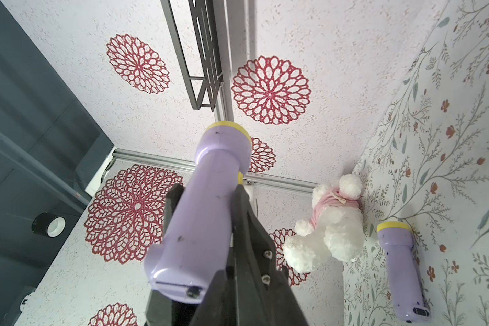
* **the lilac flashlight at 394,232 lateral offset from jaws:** right 22.0 cm
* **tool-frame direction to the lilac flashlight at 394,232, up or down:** down
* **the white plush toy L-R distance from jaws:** right 15.9 cm
